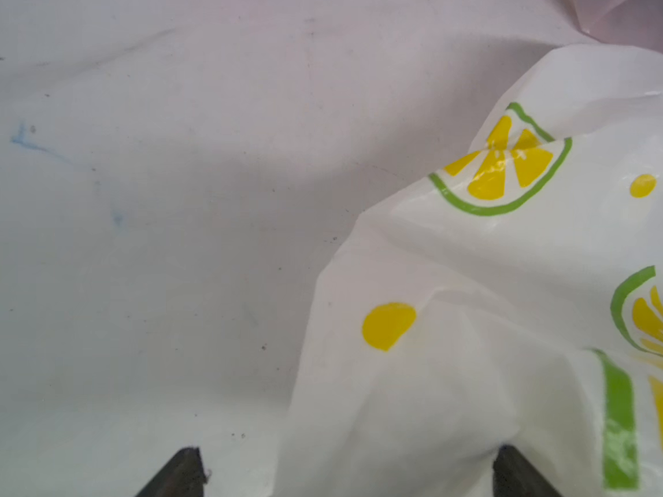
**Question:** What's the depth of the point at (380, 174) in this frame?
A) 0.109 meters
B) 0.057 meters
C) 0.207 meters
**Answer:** C

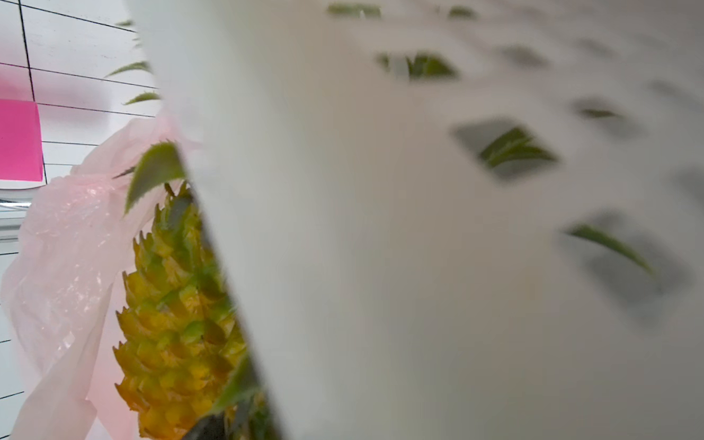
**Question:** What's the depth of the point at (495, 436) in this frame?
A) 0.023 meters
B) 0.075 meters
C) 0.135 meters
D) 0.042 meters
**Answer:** B

